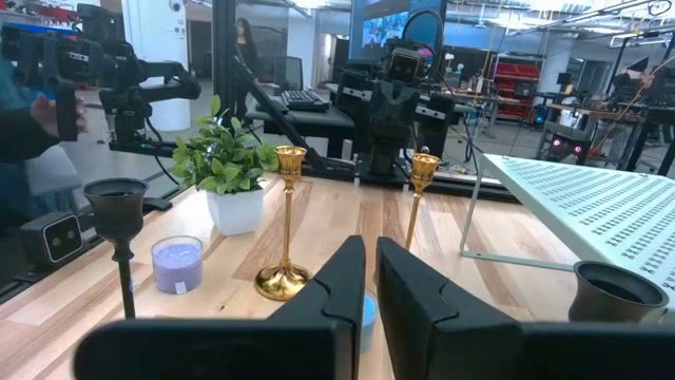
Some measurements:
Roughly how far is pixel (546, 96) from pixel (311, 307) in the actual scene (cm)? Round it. About 426 cm.
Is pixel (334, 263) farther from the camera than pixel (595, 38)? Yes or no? No.
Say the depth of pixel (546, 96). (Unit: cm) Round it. About 356 cm.
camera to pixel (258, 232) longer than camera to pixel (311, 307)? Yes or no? Yes.
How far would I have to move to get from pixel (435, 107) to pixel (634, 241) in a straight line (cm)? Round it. About 36 cm.
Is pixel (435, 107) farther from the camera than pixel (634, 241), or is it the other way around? Pixel (435, 107).
